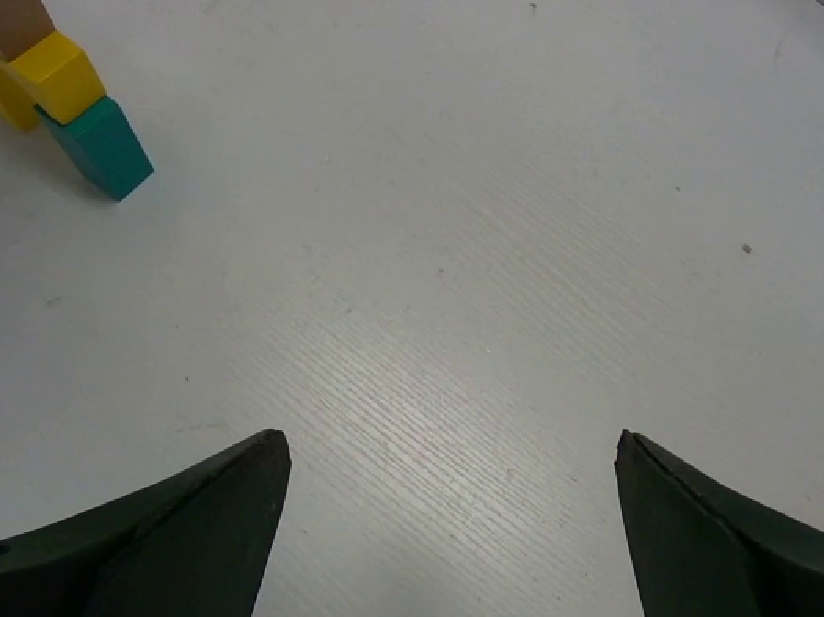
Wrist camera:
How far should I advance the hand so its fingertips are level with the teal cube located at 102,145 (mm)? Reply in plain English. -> 178 mm.
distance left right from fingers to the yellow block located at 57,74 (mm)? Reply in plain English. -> Estimate: 165 mm left.
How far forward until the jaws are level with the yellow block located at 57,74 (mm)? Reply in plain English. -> Approx. 169 mm.
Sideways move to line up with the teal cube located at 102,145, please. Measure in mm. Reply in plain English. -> 168 mm left.
